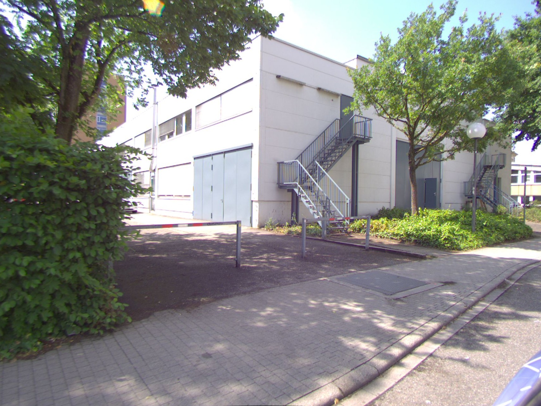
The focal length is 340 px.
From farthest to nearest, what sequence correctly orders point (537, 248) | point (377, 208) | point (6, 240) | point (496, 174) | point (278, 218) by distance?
point (496, 174), point (377, 208), point (278, 218), point (537, 248), point (6, 240)

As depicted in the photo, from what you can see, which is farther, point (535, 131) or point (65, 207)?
point (535, 131)

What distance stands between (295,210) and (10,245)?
11609 millimetres

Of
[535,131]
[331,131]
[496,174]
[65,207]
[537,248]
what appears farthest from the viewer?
[496,174]

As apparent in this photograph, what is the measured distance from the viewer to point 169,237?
10.7 m

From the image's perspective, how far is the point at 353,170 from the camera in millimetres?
16605

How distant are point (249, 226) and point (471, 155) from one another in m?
20.8

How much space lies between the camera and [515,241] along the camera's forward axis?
475 inches

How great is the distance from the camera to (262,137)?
13916 millimetres

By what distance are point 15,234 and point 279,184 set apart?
37.8ft

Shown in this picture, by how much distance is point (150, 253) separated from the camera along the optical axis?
25.0 ft

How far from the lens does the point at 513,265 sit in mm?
7773

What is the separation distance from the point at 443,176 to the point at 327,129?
12003 millimetres

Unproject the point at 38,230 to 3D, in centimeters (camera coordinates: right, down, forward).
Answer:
(-218, 25, 312)

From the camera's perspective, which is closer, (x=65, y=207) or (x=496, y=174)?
(x=65, y=207)

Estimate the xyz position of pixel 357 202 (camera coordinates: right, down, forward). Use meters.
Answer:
(4.28, -0.05, 16.61)

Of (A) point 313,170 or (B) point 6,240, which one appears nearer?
(B) point 6,240

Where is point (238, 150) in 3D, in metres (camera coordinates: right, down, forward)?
(-1.41, -2.25, 14.99)

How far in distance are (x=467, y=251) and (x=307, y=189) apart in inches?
291

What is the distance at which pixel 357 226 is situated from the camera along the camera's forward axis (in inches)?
495

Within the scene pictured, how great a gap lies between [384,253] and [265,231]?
16.7 ft

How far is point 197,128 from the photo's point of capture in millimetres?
18715

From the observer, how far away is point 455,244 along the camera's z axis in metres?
9.97
